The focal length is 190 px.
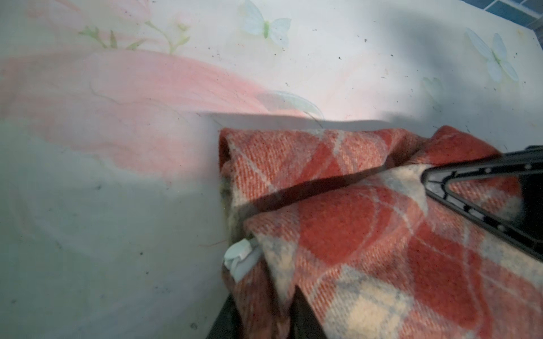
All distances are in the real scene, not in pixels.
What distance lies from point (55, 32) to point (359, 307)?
0.20 meters

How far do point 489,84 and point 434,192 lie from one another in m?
0.27

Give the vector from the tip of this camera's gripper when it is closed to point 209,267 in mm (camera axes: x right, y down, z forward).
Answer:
(-28, -10, 7)

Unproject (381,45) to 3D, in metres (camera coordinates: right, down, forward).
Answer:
(0.120, -0.132, 0.193)

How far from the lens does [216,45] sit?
13.0 cm

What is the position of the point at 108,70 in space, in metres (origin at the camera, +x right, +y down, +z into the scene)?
(-0.086, -0.059, 0.105)

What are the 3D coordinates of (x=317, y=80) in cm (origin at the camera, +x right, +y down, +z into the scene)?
(4.3, -7.9, 15.4)

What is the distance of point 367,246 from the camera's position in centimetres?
9.3

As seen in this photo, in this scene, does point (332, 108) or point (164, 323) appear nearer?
point (164, 323)

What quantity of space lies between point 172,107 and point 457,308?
0.19 metres

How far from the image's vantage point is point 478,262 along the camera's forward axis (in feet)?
0.40

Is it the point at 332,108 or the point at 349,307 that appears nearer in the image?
the point at 349,307

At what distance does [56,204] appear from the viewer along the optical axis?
0.09 m

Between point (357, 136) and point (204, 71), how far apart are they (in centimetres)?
10.5

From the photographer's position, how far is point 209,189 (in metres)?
0.11

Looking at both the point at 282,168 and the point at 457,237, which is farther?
the point at 457,237

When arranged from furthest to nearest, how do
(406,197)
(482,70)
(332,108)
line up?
(482,70) > (332,108) > (406,197)

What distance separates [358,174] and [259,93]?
83mm

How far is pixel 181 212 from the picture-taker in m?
0.10

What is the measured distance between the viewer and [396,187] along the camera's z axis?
0.11 meters

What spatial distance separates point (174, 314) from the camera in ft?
0.30

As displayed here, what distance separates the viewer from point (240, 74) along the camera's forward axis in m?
0.13

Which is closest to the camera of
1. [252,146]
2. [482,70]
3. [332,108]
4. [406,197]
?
[252,146]

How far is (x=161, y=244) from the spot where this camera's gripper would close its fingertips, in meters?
0.06

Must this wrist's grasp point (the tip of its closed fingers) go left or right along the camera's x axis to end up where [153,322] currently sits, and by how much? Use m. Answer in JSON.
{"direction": "left", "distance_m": 0.051}

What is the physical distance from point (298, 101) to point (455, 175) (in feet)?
0.36
